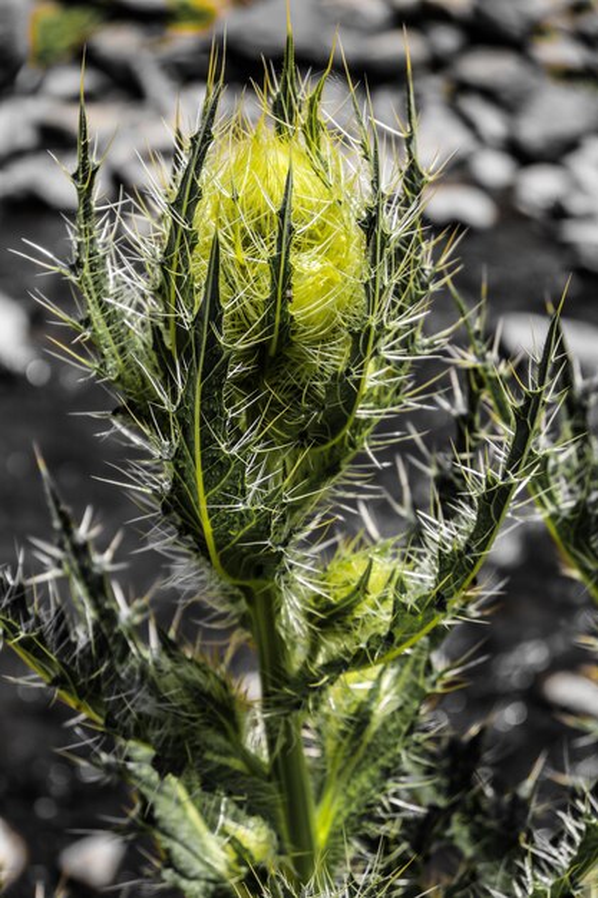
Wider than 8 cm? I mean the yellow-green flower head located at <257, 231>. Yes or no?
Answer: no
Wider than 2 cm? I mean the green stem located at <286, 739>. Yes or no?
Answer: no
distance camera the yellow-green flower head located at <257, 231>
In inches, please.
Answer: 16 in.
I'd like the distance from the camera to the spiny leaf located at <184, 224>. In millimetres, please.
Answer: About 389 mm.
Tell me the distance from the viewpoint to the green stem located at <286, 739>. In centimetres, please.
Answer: Roughly 47 cm.
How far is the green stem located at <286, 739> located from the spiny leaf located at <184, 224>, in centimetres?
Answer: Straight line: 16 cm.
